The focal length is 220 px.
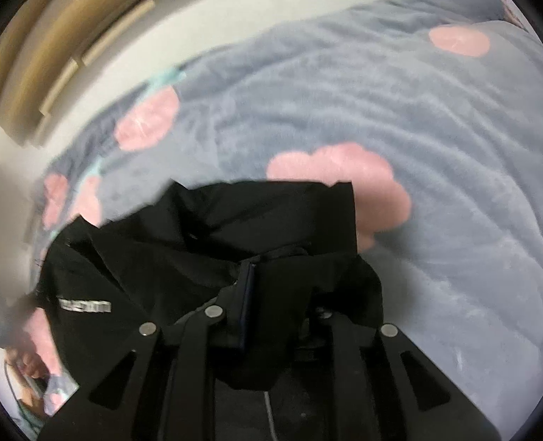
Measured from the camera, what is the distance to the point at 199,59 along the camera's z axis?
0.381 m

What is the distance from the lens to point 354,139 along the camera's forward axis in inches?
8.85

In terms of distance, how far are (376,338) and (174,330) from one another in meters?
0.076

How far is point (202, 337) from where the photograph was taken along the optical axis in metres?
0.063

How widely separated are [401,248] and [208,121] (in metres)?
0.337

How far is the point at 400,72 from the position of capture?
0.228m

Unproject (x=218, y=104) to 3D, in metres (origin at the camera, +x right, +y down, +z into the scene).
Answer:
(-0.092, -0.205, 0.333)

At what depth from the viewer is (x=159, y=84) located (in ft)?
1.329

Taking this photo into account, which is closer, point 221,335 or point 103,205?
point 221,335

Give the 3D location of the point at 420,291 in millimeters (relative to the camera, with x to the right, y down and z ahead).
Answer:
(134, 64, 153)

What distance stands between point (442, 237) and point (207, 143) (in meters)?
0.339

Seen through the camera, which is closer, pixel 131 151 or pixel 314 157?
pixel 314 157

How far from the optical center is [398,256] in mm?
167

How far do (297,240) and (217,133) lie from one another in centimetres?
24.0

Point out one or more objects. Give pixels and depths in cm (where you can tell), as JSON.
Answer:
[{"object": "grey blanket", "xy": [430, 117], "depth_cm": 19.3}, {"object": "silver label", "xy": [85, 306]}, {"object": "black garment", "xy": [166, 258], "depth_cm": 15.9}, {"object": "beige padded headboard", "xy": [43, 46]}]

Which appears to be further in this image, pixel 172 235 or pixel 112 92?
pixel 112 92

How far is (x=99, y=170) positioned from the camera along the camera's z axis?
0.410m

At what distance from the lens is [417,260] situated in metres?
0.165
